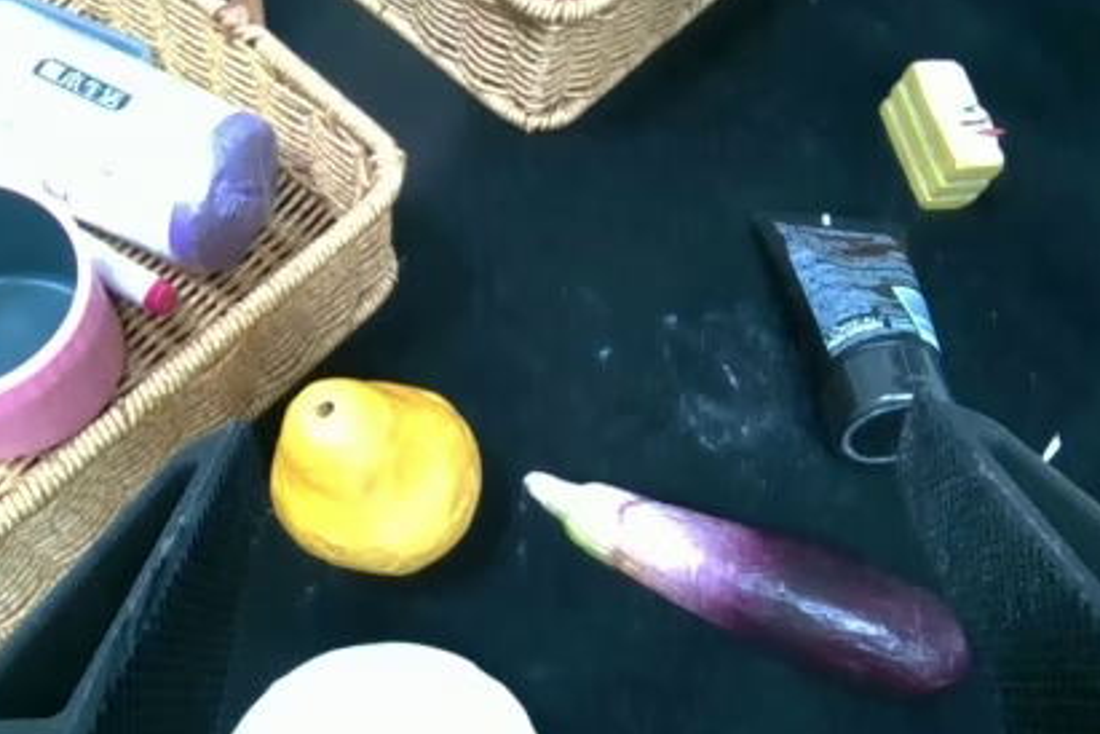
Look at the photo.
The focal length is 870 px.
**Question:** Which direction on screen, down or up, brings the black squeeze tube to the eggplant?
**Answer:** Down.

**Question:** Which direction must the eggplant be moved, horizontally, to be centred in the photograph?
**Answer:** Left.

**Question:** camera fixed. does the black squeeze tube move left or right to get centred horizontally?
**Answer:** Left.

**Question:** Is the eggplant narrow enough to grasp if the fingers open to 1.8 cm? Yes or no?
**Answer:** No.

